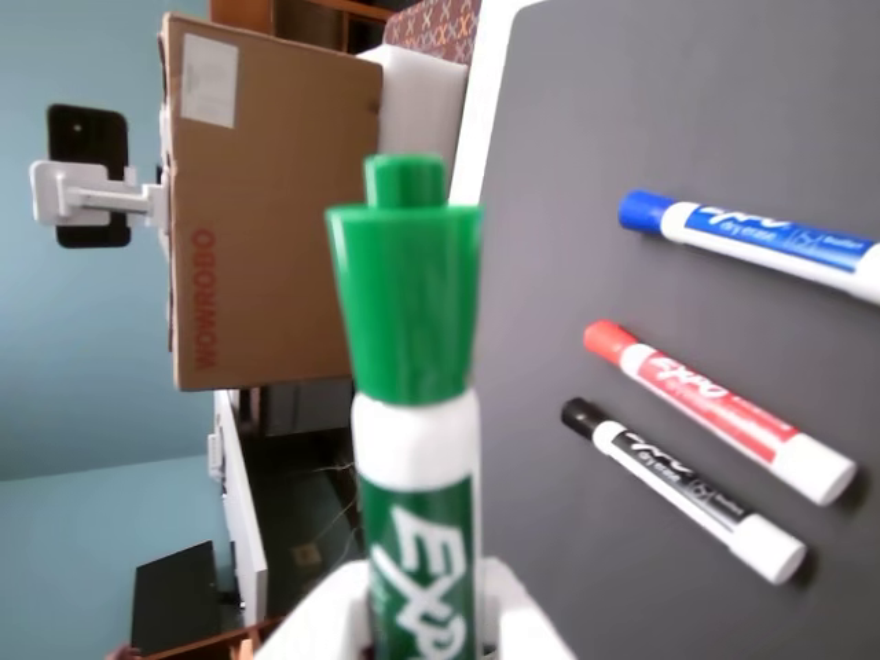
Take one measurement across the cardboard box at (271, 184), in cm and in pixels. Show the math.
True span ≈ 42.2 cm
Endpoints: (271, 37), (271, 382)
Span in the image = 382 − 37 = 345 px
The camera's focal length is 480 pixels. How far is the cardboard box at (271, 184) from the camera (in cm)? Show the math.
Distance = focal length × true span / span in the image = 480 × 42.2 / 345 = 58.7 cm
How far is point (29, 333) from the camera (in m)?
2.45
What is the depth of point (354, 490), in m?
2.93
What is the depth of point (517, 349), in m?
0.34
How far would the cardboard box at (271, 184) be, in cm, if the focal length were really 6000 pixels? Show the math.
Distance = focal length × true span / span in the image = 6000 × 42.2 / 345 = 733.9 cm
